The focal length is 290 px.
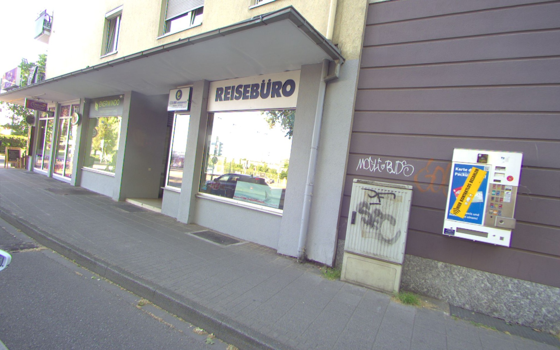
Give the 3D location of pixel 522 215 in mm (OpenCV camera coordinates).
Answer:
(2832, 374, 3375)

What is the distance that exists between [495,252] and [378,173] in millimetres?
1654

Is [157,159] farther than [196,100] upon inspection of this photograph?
Yes

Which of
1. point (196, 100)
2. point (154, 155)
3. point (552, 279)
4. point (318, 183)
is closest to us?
point (552, 279)

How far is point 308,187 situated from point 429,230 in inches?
69.7

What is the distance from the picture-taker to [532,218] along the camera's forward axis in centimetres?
331

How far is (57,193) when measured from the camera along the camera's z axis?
8627 mm

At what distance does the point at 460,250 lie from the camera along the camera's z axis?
3645 millimetres

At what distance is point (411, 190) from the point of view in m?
3.66

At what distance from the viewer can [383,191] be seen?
3772 mm

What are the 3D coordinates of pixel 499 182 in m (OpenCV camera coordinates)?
(2.48, -0.01, 3.26)

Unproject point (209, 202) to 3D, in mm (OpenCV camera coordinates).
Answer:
(-1585, 422, 6348)

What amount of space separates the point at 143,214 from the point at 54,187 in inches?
200

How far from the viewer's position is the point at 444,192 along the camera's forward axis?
3.76m

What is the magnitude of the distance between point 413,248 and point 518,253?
3.65 feet

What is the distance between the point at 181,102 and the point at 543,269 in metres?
7.08

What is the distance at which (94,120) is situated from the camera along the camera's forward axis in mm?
10875

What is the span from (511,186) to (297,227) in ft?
9.29

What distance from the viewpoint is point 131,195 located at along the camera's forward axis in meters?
8.75

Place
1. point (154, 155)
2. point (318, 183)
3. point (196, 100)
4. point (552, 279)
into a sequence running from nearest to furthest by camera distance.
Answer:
point (552, 279) < point (318, 183) < point (196, 100) < point (154, 155)

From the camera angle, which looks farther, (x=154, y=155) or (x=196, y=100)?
(x=154, y=155)

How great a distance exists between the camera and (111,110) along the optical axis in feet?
31.0
